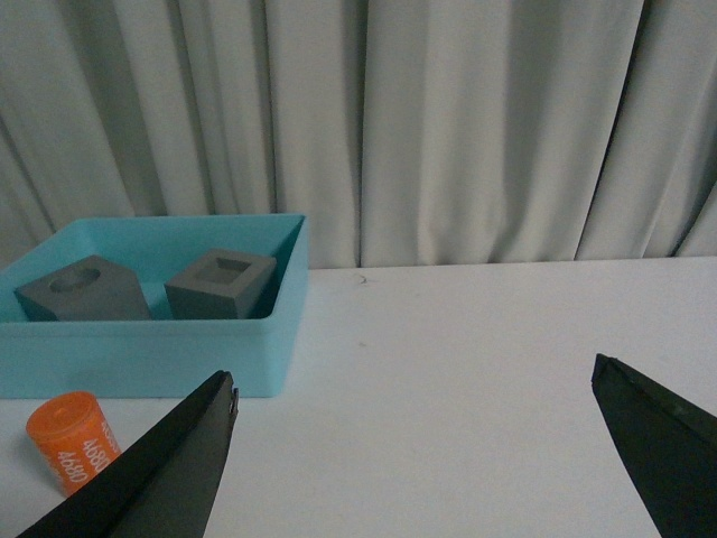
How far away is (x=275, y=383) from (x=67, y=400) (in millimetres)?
174

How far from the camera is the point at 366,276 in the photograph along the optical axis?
653 millimetres

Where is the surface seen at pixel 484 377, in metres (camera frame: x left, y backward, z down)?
(-0.134, -0.475, 0.109)

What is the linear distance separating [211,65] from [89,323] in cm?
31.4

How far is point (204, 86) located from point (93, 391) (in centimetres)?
35.9

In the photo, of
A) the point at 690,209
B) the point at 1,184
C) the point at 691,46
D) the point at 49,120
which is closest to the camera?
the point at 691,46

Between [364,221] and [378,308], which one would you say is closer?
[378,308]

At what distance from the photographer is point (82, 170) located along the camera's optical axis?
0.578 m

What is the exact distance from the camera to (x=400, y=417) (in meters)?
0.430

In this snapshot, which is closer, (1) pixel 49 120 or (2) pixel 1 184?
(1) pixel 49 120

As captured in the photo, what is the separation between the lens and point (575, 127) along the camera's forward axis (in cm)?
56.0

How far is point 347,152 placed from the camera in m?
0.575

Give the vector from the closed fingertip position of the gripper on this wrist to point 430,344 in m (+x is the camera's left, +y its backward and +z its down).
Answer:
(-0.076, -0.420, 0.059)

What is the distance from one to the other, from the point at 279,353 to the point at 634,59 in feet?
1.734

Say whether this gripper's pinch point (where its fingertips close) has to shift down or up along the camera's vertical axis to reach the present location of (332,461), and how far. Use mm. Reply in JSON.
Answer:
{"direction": "down", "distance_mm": 141}

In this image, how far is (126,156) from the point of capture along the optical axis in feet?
1.948

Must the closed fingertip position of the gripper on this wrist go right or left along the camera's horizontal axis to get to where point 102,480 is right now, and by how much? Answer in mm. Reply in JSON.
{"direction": "left", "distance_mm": 47}

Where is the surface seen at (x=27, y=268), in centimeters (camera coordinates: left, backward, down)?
(38.3, -51.0, -0.7)

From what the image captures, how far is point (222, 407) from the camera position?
0.094 metres

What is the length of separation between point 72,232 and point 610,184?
726mm

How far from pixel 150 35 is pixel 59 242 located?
280 mm

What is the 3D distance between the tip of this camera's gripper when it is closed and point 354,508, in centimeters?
30.1

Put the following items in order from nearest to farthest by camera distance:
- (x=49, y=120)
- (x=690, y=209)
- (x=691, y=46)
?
(x=691, y=46), (x=49, y=120), (x=690, y=209)

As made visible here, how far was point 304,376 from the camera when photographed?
481mm

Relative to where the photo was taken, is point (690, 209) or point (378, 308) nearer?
point (378, 308)

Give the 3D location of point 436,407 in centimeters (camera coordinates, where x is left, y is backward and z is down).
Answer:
(-7.6, -44.1, 13.2)

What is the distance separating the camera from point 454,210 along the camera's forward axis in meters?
0.634
